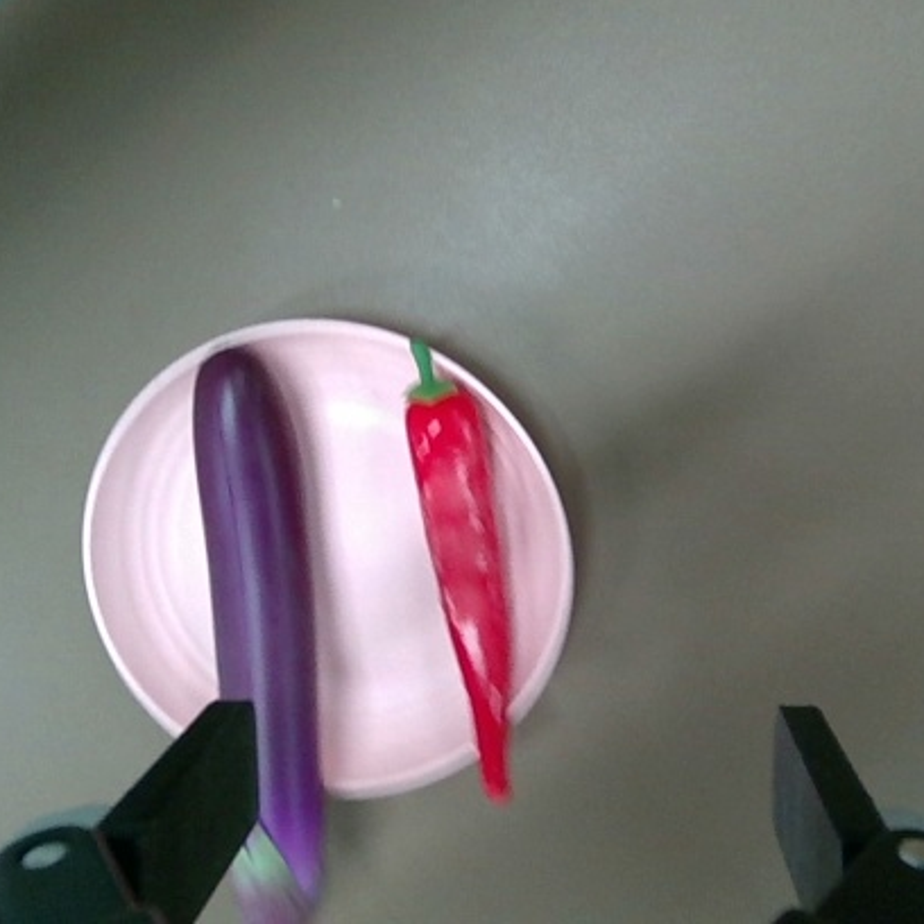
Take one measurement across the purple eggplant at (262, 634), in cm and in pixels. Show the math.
True size ≈ 3.6 cm
Edges: (215, 638), (312, 630)
Size in pixels = √((312 − 215)² + (638 − 630)²) = 97 px
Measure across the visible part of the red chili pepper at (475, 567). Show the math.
True size ≈ 2.6 cm
Edges: (438, 574), (502, 562)
Size in pixels = √((502 − 438)² + (574 − 562)²) = 65 px
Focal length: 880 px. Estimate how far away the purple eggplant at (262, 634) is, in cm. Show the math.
Distance from the camera = focal length × true size ÷ size in pixels = 880 × 3.6 ÷ 97 = 32.7 cm
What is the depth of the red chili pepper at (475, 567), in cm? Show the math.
Distance from the camera = focal length × true size ÷ size in pixels = 880 × 2.6 ÷ 65 = 35.2 cm
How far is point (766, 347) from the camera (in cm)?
36.1
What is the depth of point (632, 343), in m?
0.362
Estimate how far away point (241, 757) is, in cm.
14.3
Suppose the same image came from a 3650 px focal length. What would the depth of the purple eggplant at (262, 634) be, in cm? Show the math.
Distance from the camera = focal length × true size ÷ size in pixels = 3650 × 3.6 ÷ 97 = 135.5 cm
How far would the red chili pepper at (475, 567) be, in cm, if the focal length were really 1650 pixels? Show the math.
Distance from the camera = focal length × true size ÷ size in pixels = 1650 × 2.6 ÷ 65 = 66.0 cm
